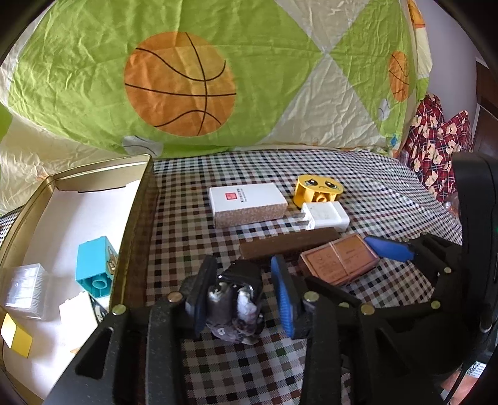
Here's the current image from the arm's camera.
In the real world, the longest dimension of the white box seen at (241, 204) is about 79 mm.
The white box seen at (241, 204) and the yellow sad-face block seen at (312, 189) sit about 88 mm from each other.
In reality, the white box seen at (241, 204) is 44 mm wide.
